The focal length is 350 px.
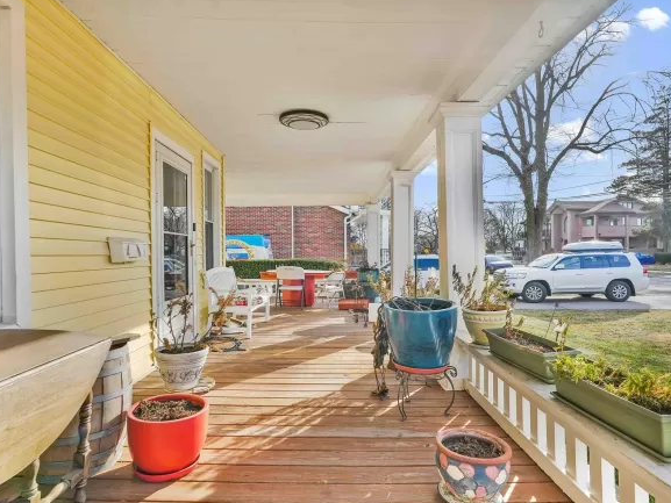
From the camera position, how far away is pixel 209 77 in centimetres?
283

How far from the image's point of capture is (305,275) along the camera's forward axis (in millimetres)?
7115

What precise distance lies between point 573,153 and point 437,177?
558 cm

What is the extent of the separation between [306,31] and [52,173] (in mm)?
1703

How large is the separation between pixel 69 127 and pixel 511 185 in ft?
24.0

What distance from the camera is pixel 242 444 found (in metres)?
1.97

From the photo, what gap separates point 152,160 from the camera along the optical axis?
315cm

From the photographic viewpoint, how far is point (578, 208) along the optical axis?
819cm

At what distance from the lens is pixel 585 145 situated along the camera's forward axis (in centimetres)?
662

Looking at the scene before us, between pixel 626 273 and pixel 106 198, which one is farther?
pixel 626 273

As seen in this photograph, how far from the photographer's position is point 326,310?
6429mm

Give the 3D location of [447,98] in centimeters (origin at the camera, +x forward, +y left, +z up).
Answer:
(281, -91, 125)

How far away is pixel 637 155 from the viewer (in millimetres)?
5788

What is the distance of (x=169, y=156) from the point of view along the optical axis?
11.6 feet

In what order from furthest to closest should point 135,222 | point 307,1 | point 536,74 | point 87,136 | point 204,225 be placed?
point 536,74
point 204,225
point 135,222
point 87,136
point 307,1

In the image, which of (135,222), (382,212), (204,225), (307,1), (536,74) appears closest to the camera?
(307,1)

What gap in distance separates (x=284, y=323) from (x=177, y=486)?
3.69 metres

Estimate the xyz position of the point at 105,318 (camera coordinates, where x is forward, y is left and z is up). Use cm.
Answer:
(249, 161, -47)

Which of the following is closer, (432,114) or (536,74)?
(432,114)

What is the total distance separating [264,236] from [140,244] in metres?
11.2

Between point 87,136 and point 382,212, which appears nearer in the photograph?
point 87,136

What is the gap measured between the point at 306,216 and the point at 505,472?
13263 millimetres

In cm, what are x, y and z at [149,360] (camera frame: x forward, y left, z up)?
(311, 163, -96)
